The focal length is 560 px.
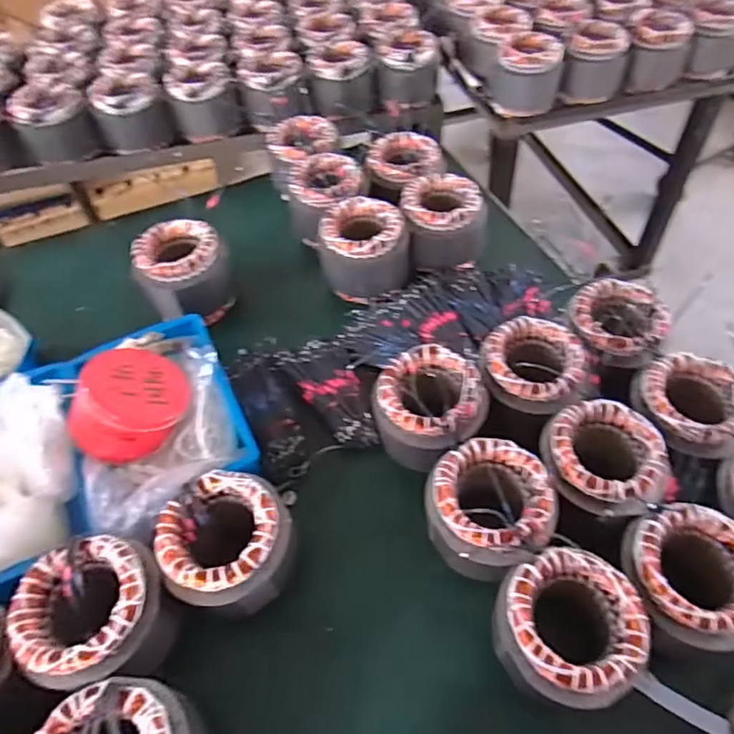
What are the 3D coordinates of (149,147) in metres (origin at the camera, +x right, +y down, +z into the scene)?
(-0.501, -0.506, 1.286)

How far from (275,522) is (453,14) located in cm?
121.1

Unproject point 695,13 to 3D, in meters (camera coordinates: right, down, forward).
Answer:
(0.760, -0.817, 1.227)

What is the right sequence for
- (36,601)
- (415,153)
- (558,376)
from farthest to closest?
(415,153)
(558,376)
(36,601)

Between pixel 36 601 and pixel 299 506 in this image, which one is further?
pixel 299 506

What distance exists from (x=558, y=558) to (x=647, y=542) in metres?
0.103

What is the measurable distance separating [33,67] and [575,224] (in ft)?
5.692

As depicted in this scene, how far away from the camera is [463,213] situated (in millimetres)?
928

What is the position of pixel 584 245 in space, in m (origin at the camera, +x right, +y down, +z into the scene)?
(0.808, -0.448, 2.015)

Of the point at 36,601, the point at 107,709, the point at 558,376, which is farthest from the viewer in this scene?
the point at 558,376

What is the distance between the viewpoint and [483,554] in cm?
64.4

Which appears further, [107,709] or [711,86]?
[711,86]

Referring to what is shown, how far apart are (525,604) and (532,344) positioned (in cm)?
36.7

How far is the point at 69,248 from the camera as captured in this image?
1.178 meters

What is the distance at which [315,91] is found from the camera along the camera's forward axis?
122.2 cm

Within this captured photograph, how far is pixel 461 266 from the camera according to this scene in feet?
3.311

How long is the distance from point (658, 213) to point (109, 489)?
5.610 feet

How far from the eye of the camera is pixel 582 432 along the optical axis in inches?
29.09

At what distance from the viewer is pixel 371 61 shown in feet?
3.956

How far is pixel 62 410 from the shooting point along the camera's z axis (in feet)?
2.478

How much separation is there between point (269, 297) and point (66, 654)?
1.983 feet

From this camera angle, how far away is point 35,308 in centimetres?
104.6

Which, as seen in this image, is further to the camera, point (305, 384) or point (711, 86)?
point (711, 86)
